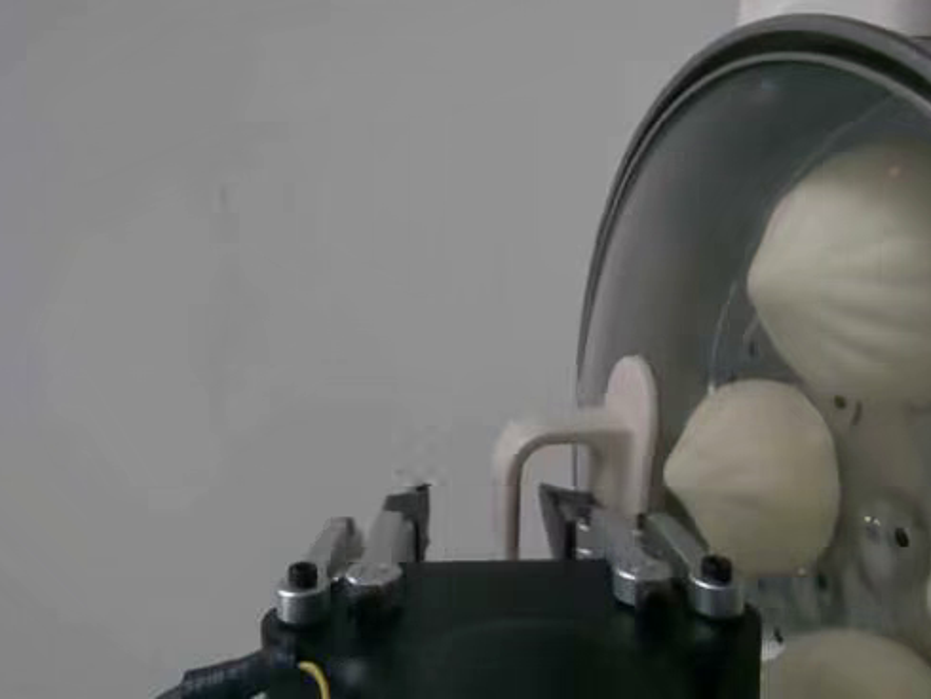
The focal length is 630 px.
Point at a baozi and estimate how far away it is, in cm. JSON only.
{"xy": [749, 472], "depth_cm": 23.2}
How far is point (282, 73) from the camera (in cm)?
46.9
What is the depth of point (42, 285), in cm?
48.8
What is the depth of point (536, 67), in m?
0.48
